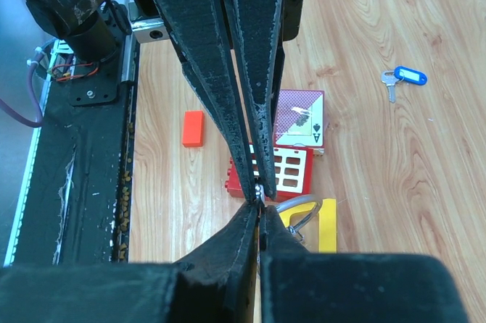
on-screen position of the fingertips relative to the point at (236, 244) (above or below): above
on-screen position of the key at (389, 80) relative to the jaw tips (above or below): above
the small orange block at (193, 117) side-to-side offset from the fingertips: 104 mm to the left
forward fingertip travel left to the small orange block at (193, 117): 249 mm
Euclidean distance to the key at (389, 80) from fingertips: 381 mm
